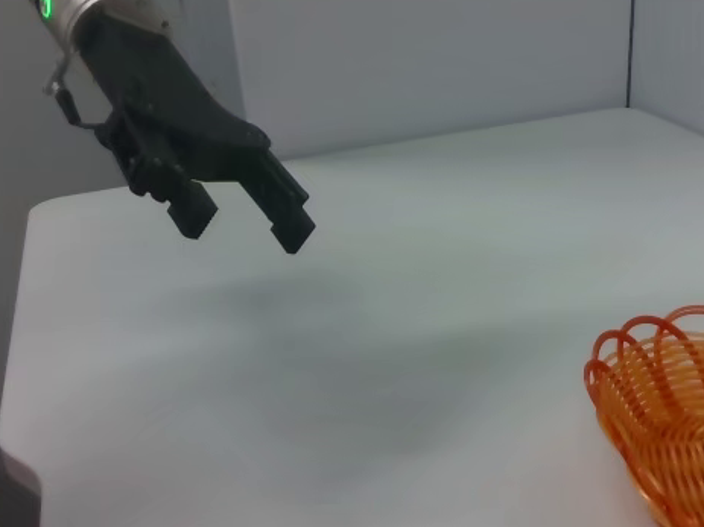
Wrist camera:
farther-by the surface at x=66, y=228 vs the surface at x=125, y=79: 0.373 m
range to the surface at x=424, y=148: 0.891 m
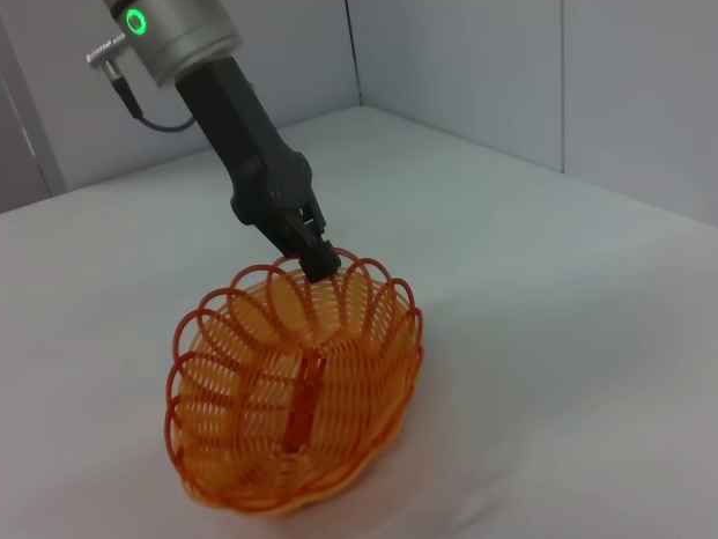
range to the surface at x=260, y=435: 0.378 m
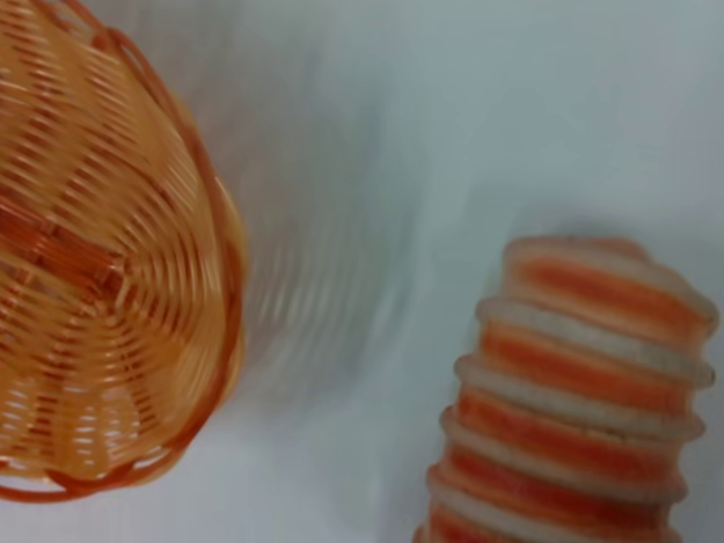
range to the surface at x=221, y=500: 0.217 m
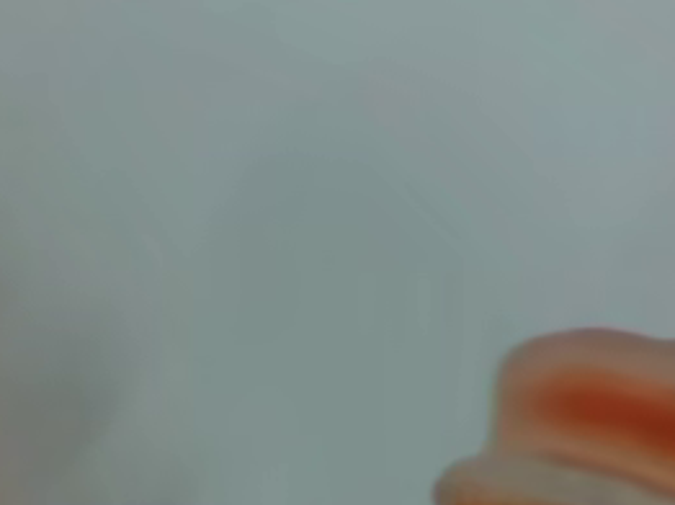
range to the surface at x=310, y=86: 0.319 m
